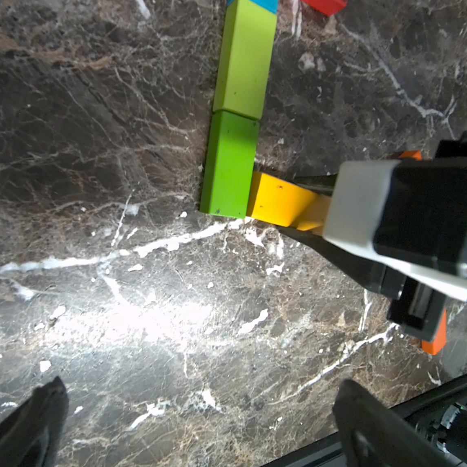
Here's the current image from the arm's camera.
Would the jaws have to travel up or down in the wrist-cam image to be aimed directly at the light green block at pixel [249, 22]? Answer: Up.
Would the jaws have to travel up or down in the wrist-cam image to be aimed directly at the yellow crossbar block at pixel [282, 204]? Answer: Up.
Would the gripper still be short of the light green block at pixel [249, 22] after advancing 0.06m in the direction it points? Return a boolean. Answer: True
sideways offset the light green block at pixel [249, 22] vs gripper Answer: 0.033m to the right.
Need to know: does aligning with the yellow crossbar block at pixel [282, 204] require a leftward move of the jaws? Return a boolean. Answer: False
